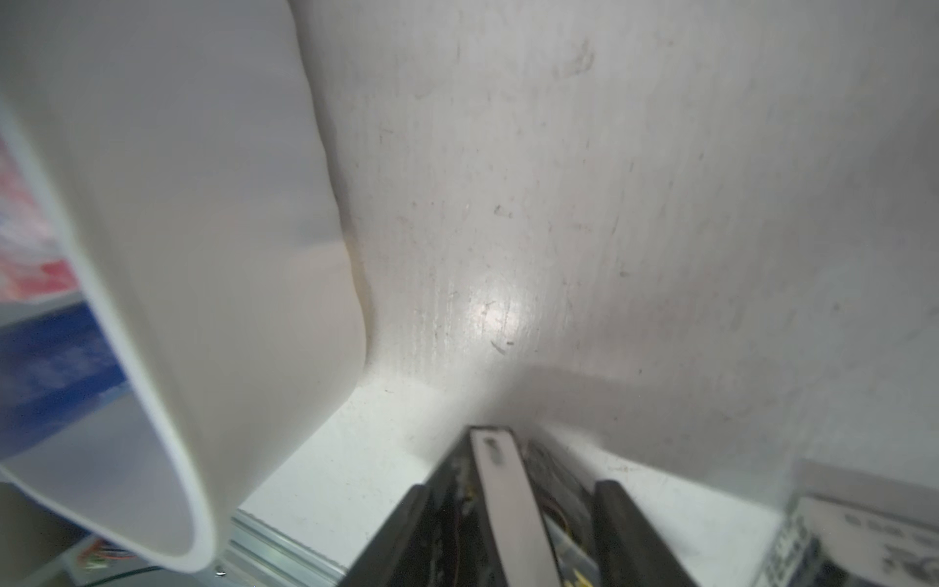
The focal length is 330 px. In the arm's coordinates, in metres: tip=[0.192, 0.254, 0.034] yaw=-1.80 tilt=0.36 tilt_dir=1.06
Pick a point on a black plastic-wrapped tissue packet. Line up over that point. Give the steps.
Black plastic-wrapped tissue packet: pixel (501, 507)
Where the gripper would land: (500, 493)
Offset right in the picture ~ 0.005 m
Offset up in the picture ~ 0.014 m (measured in the arm's xy plane; from this camera angle, the point appears below the landing spot)
Picture right, in the arm's axes = (cos(yaw), sin(yaw)) = (cos(-1.80), sin(-1.80)) = (-0.227, -0.974)
Picture up, in the arm's axes = (-sin(yaw), cos(yaw)) = (0.974, -0.227)
Move = offset right * picture right + offset up * picture up = 0.005 * (-0.227, -0.974) + 0.014 * (0.974, -0.227) = (0.013, -0.008) m
Target = tip + move = (0.192, 0.254) + (0.013, -0.008) = (0.205, 0.246) m
Distance to move = sqrt(0.013**2 + (-0.008)**2) = 0.015 m
Lined up already (within 0.02 m)? 0.015 < 0.02, so yes
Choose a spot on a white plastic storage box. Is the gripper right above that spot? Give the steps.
White plastic storage box: pixel (214, 229)
Where the gripper would land: (500, 493)
Offset right in the picture ~ -0.054 m
Offset up in the picture ~ 0.070 m
Picture right, in the arm's axes = (cos(yaw), sin(yaw)) = (cos(-1.80), sin(-1.80)) = (-0.227, -0.974)
Picture up, in the arm's axes = (-sin(yaw), cos(yaw)) = (0.974, -0.227)
Move = offset right * picture right + offset up * picture up = -0.054 * (-0.227, -0.974) + 0.070 * (0.974, -0.227) = (0.080, 0.037) m
Target = tip + move = (0.192, 0.254) + (0.080, 0.037) = (0.272, 0.291) m
Distance to move = sqrt(0.080**2 + 0.037**2) = 0.088 m
Lined up (within 0.02 m)? 0.088 >= 0.02, so no
